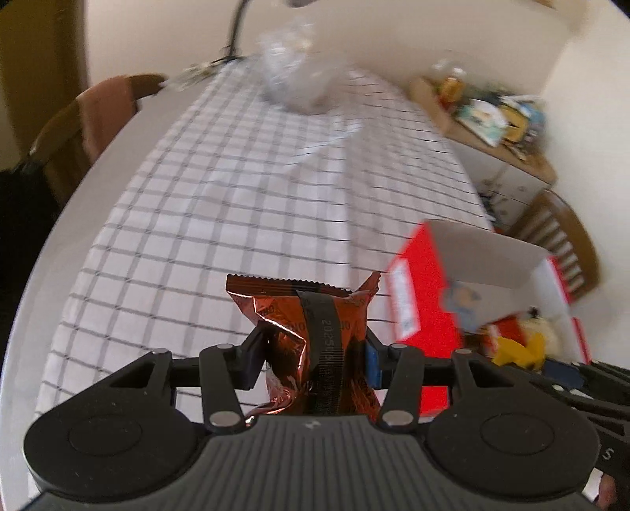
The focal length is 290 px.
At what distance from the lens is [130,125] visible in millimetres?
487

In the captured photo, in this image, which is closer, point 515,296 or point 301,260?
point 301,260

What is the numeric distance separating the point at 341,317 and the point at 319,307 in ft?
0.04

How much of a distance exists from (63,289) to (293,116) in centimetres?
57.8

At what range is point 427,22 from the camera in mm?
708

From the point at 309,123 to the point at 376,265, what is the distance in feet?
1.28

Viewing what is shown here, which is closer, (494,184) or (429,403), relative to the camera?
(429,403)

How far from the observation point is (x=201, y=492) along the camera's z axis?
37 millimetres

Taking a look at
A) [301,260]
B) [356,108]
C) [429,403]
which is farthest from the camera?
[356,108]

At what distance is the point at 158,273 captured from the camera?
0.33 meters

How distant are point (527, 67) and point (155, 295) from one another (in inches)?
57.50

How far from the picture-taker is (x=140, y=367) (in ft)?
0.26

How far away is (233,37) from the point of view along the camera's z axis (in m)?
0.65

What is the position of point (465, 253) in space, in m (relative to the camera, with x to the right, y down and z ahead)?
(0.215, -0.013, 0.375)

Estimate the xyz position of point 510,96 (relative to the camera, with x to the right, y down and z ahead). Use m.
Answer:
(0.813, -0.683, 0.855)

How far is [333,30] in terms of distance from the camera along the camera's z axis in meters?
0.76

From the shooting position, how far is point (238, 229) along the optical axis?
15.46 inches
